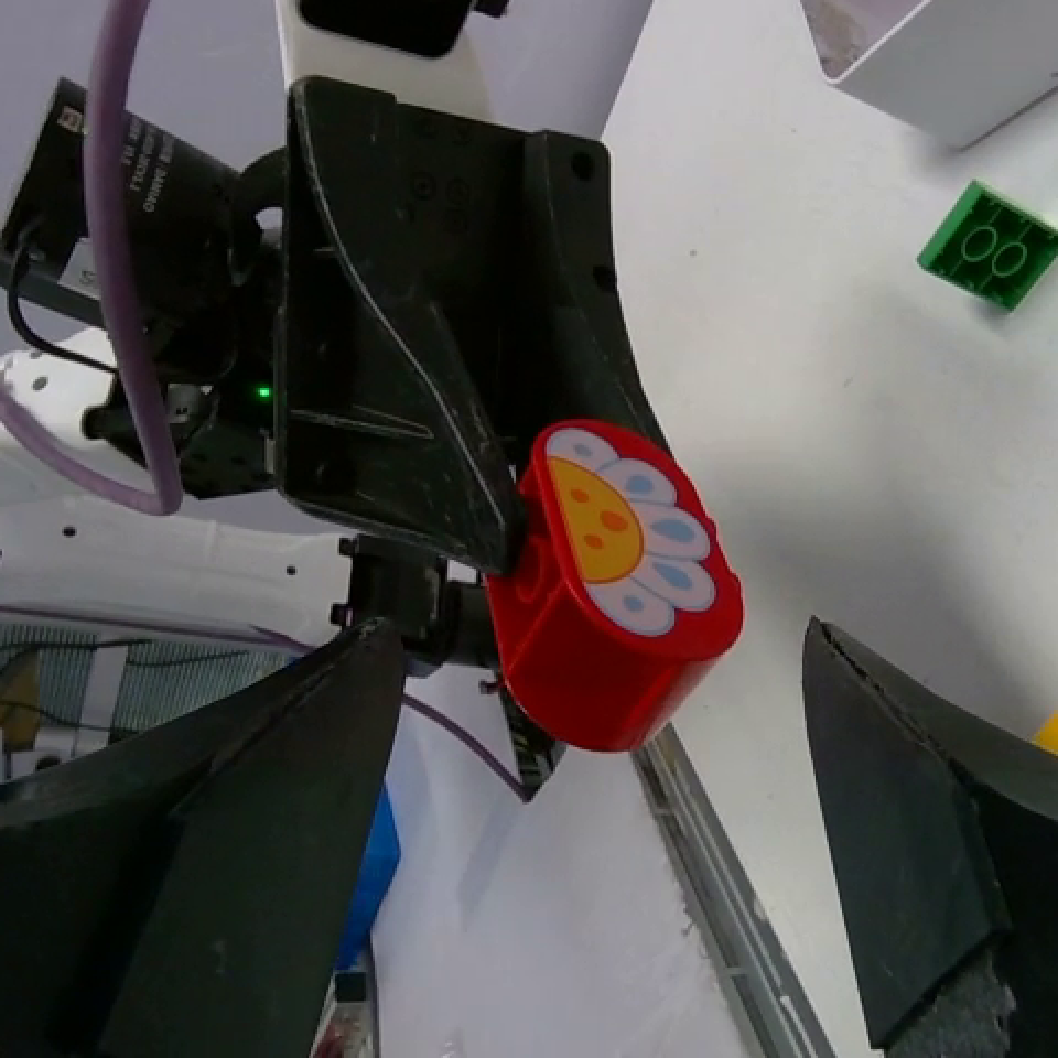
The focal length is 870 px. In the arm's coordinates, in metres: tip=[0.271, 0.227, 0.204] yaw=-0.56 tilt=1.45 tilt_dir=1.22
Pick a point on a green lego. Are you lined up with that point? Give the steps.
Green lego: at (988, 247)
Where the gripper would land if it went straight down: (625, 642)
Offset right in the picture: about -0.008 m (measured parallel to the ground, though from here the point appears right of the landing spot)
Offset up in the picture: about 0.177 m
Picture right, in the arm's axes = (cos(yaw), sin(yaw)) = (cos(-0.56), sin(-0.56)) = (0.847, -0.531)
Picture up, in the arm's axes = (-sin(yaw), cos(yaw)) = (0.531, 0.847)
Move = offset right * picture right + offset up * picture up = -0.008 * (0.847, -0.531) + 0.177 * (0.531, 0.847) = (0.087, 0.154) m
Target = tip + move = (0.271, 0.227) + (0.087, 0.154) = (0.358, 0.381) m
Length of the move = sqrt(0.087^2 + 0.154^2) = 0.177 m
Lined up (within 0.02 m)? 0.177 >= 0.02, so no
